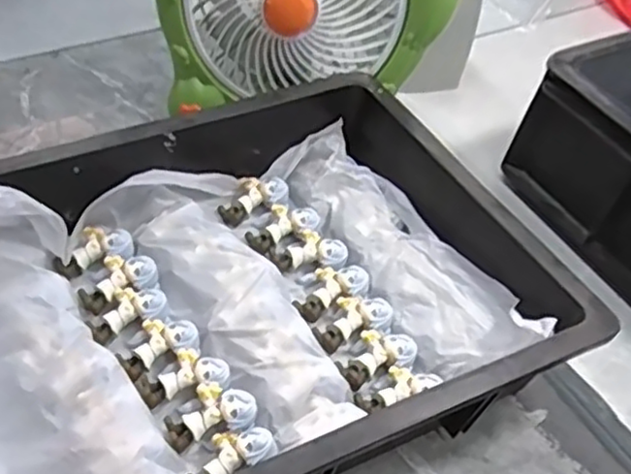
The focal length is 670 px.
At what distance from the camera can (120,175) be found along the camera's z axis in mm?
513

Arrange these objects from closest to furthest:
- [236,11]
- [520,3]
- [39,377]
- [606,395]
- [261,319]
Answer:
[39,377], [261,319], [606,395], [236,11], [520,3]

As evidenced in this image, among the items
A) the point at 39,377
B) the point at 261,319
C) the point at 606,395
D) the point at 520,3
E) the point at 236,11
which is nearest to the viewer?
the point at 39,377

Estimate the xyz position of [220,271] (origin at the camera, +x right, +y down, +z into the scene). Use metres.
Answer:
(-0.074, 0.028, 0.506)

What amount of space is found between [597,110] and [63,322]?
44.0cm

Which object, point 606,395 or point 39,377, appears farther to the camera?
point 606,395

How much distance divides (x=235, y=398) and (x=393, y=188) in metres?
0.24

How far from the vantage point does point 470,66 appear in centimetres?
82.9

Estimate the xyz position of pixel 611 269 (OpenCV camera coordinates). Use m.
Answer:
(0.246, 0.034, 0.612)

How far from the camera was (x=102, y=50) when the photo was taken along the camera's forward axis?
762mm

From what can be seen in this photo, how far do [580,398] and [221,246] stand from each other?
0.972ft

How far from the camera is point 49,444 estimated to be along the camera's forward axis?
0.40 metres

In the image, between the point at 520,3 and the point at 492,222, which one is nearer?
the point at 492,222

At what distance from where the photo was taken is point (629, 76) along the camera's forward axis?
0.65m

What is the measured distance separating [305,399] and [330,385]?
0.066ft

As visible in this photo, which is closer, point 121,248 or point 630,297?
point 121,248

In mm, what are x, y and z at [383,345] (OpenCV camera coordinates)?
(47, 81, 489)

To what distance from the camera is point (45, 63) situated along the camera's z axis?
747 mm

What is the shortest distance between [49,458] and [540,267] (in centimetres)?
35.7

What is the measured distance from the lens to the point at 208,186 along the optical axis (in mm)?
561

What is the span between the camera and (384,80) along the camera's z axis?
61.0 cm

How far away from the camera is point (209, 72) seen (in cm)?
62.0

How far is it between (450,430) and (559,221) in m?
0.26
